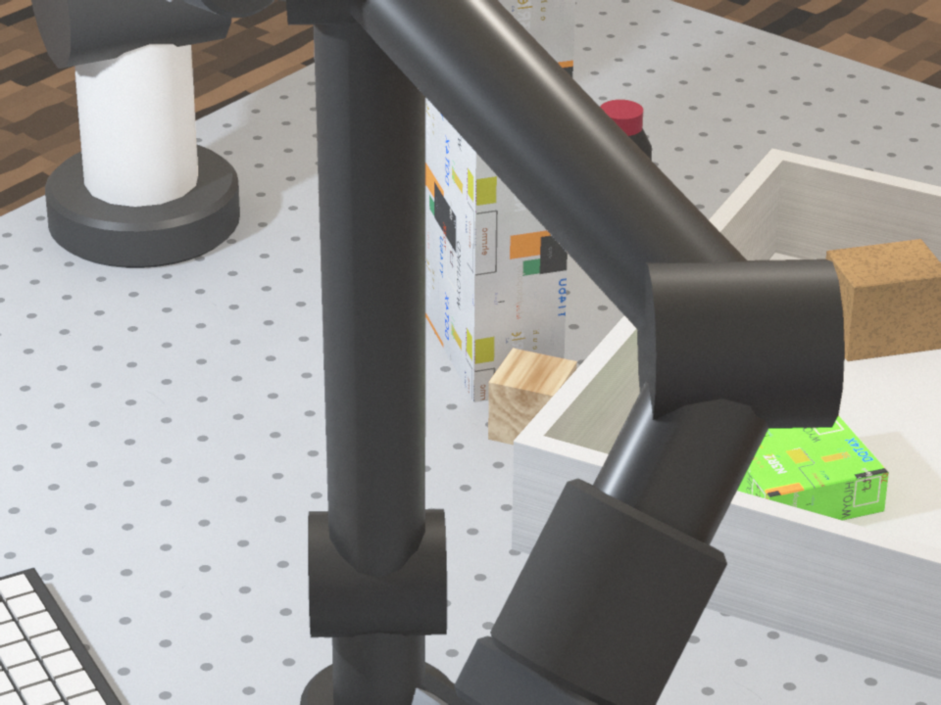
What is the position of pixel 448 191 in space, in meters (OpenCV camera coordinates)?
(-0.014, -0.100, 1.588)

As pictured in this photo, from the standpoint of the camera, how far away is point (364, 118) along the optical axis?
1.077 metres

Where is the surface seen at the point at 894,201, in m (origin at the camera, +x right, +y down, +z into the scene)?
(0.281, -0.100, 1.702)

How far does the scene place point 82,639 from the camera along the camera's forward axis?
4.604 ft

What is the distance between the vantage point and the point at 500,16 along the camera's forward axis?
3.293 ft

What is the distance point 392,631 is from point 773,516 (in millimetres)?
241

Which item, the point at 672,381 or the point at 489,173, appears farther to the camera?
the point at 489,173

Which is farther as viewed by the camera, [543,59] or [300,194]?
[300,194]

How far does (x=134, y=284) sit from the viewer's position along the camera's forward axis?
172.8cm

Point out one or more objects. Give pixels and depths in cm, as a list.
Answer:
- box (889, 299): 162.7 cm

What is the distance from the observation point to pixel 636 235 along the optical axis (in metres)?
0.940

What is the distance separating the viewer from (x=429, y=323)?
1.685 meters

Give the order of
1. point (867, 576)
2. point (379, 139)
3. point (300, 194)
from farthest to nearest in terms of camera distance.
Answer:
point (300, 194)
point (867, 576)
point (379, 139)

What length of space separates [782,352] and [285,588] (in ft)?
1.945

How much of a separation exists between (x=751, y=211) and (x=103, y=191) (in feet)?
1.443

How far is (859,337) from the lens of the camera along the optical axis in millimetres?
1637

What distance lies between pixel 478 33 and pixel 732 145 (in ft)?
3.058

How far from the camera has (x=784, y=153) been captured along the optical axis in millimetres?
1735
